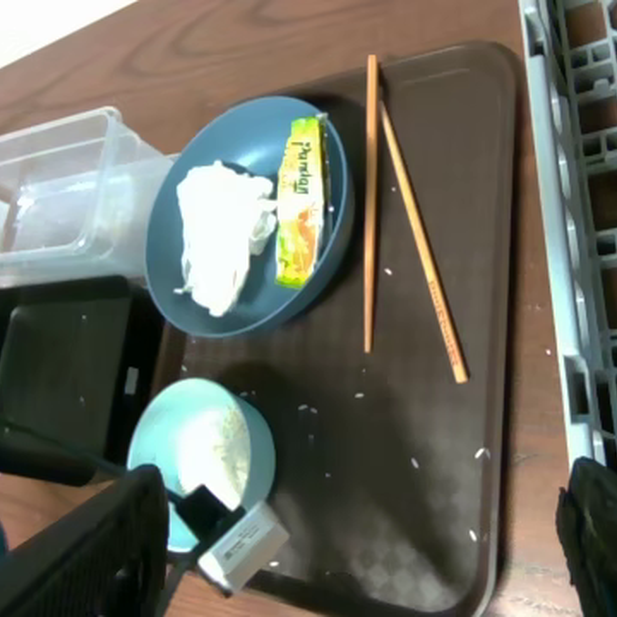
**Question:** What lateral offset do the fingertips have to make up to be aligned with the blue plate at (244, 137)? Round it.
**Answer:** Left by 4 inches

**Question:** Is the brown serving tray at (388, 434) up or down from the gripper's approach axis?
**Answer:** Down

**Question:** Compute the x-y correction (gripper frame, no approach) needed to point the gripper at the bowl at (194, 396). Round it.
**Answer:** Left by 5 inches, down by 7 inches

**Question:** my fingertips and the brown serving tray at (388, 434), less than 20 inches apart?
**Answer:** Yes

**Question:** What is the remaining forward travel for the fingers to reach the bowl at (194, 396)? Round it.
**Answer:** Around 11 inches

